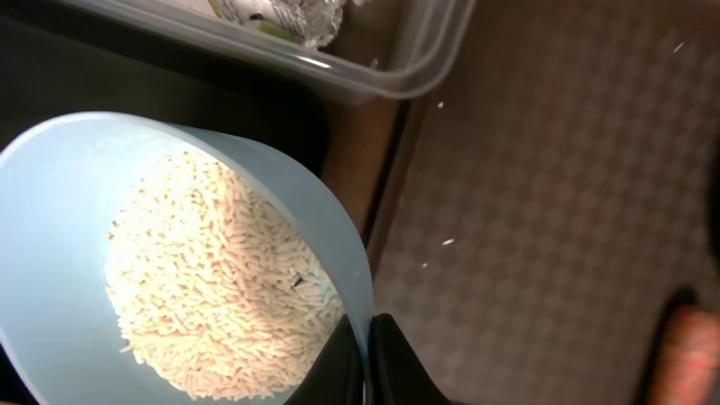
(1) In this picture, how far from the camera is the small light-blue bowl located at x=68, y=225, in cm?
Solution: 11.0 cm
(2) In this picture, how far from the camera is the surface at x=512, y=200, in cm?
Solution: 23.5 cm
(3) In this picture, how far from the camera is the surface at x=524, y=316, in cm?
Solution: 24.5 cm
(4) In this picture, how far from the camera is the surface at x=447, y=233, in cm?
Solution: 23.1 cm
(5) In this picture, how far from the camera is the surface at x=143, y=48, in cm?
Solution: 19.6 cm
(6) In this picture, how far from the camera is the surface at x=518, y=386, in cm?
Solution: 25.0 cm
